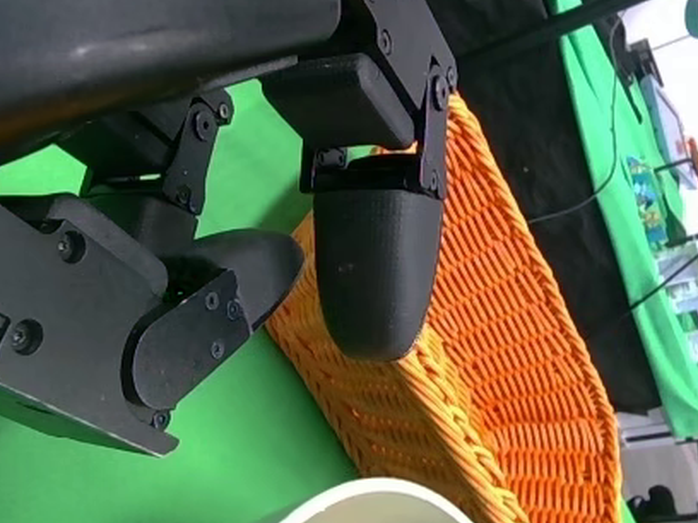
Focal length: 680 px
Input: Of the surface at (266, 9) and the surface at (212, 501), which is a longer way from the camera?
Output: The surface at (212, 501)
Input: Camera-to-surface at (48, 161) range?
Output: 24.4 centimeters
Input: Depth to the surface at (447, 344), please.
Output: 45.1 centimeters
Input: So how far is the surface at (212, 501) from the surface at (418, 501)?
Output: 8.7 centimeters
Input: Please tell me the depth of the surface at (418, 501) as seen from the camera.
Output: 22.4 centimeters
